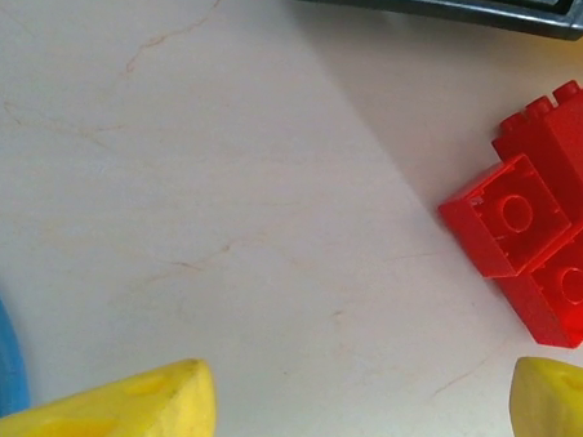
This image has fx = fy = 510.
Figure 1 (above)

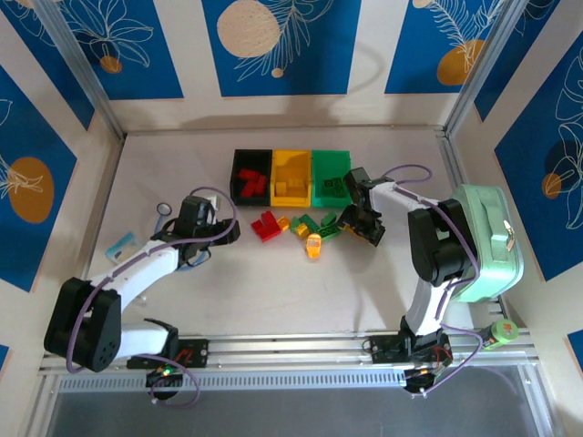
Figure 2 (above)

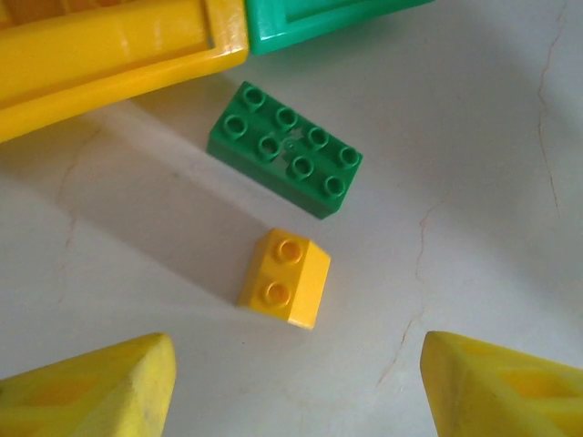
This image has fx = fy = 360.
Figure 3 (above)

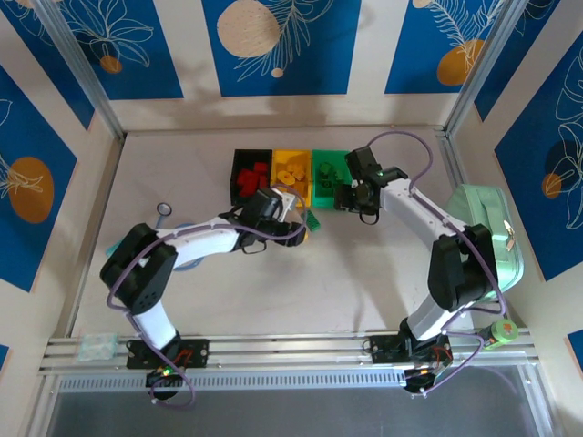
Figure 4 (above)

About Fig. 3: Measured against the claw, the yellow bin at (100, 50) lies left.
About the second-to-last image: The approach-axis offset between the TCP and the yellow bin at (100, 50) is 0.060 m.
